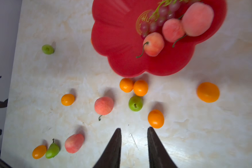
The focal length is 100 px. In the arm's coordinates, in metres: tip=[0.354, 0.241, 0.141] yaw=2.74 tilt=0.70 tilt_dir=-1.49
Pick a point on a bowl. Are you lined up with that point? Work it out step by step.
Bowl: at (116, 25)
Spot straight below the gripper: (152, 111)
Gap right in the picture ≈ -0.085 m
Gap up in the picture ≈ 0.192 m
Picture right, in the arm's axes = (cos(yaw), sin(yaw)) = (cos(2.74), sin(2.74)) = (-0.920, 0.391)
Picture up, in the arm's axes = (-sin(yaw), cos(yaw)) = (-0.391, -0.920)
Move = gap right × picture right + gap up × picture up = -0.085 × (-0.920, 0.391) + 0.192 × (-0.391, -0.920) = (0.003, -0.210) m
Goal = tip + move = (0.354, 0.241) + (0.003, -0.210) = (0.357, 0.031) m
Length of the move = √(0.003² + (-0.210)²) = 0.210 m
Lined up (within 0.02 m)? 0.210 ≥ 0.02, so no
